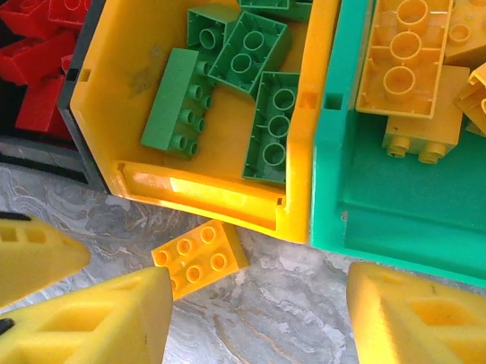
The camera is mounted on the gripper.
[request] How far do I need to slide sideways to line up with the red bricks seen at <39, 14> in cm? Roughly is fine.
[reply] The side-to-side move that centers the gripper on the red bricks seen at <39, 14> is 14 cm left.
[request] Move the jaws to point at the yellow bricks seen at <412, 32>: how far each way in cm? Roughly is fine.
[reply] In the wrist camera view, aligning the jaws with the yellow bricks seen at <412, 32> takes a move of 7 cm right and 5 cm up.
[request] vertical gripper-frame offset to the green bricks seen at <246, 50> in cm? Roughly is fine.
[reply] The vertical component of the green bricks seen at <246, 50>'s offset from the gripper axis, in the wrist image, is 3 cm up.
[request] What's the along-axis gap between the gripper tips and the green bin seen at <326, 158> in cm? Roughly is fine.
[reply] The gripper's remaining advance to be level with the green bin seen at <326, 158> is 5 cm.
[request] Quick one: is the black bin seen at <35, 154> leftward of the tool tip? (Y/N)
[reply] Y
[request] how far forward must the claw go to be level with the black bin seen at <35, 154>
Report lengths in cm. Roughly is fine.
[reply] The approach-axis offset between the TCP and the black bin seen at <35, 154> is 13 cm.
[request] How should I move, left or right, to get my gripper in line with the green bin seen at <326, 158>?
[reply] With the gripper as reference, the green bin seen at <326, 158> sits to the right.
[request] remaining TCP advance to the yellow bricks seen at <412, 32> in cm? Roughly is fine.
[reply] Along the tool axis, the yellow bricks seen at <412, 32> sit beyond the tool tip by 9 cm.
